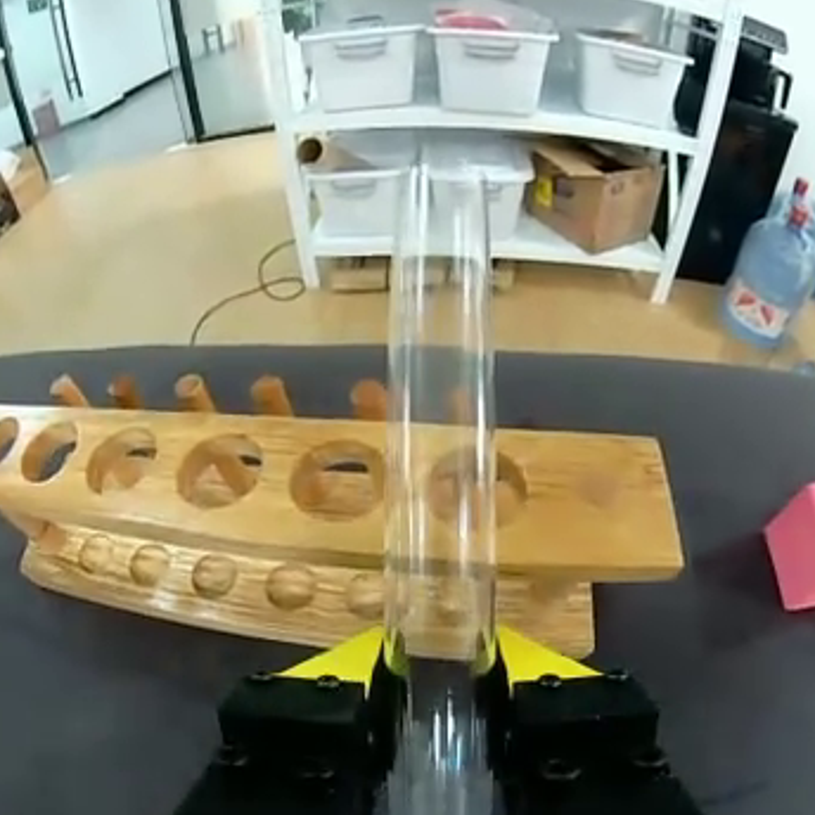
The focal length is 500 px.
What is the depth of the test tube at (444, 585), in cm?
9.4
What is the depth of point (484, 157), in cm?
125.7
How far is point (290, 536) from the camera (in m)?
0.10
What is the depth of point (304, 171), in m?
1.19
